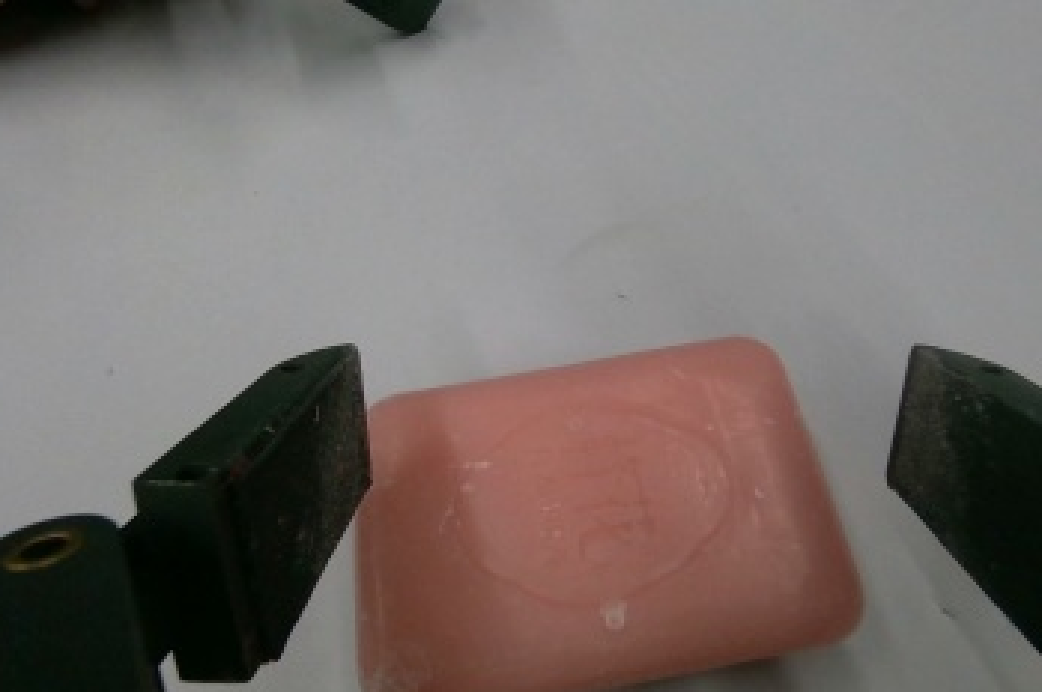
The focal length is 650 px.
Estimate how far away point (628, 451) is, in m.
0.108
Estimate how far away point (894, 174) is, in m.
0.171
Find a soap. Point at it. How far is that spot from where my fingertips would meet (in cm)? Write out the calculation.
Where the fingertips would meet: at (626, 395), depth ≈ 11.2 cm
Soap: at (604, 550), depth ≈ 10.1 cm
Forward = object depth − fingertip depth = 10.1 − 11.2 = -1.1 cm
Right of the fingertips ≈ -0.4 cm
Down from the fingertips ≈ 2.3 cm
Distance = √(forward² + right² + down²) = √((-1.1)² + (-0.4)² + 2.3²) = 2.6 cm
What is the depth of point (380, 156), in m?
0.182
